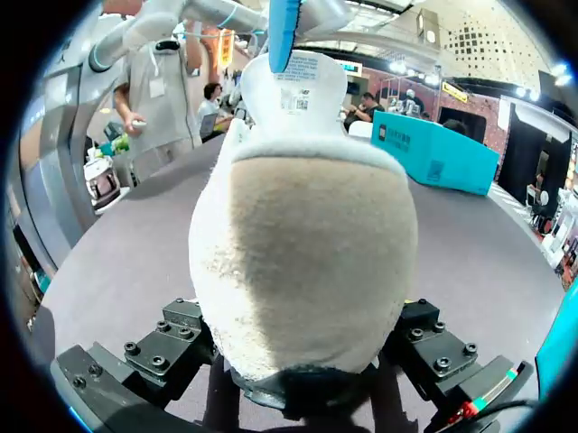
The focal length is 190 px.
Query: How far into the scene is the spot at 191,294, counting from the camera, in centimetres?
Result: Maybe 13.0 cm.
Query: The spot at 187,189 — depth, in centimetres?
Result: About 28.7 cm.
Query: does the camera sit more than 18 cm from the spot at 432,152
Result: yep
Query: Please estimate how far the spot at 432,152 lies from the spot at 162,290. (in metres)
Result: Roughly 0.486 m.
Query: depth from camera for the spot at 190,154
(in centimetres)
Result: Close to 50.1 cm.
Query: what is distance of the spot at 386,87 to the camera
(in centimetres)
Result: Somewhere near 417.0 cm.
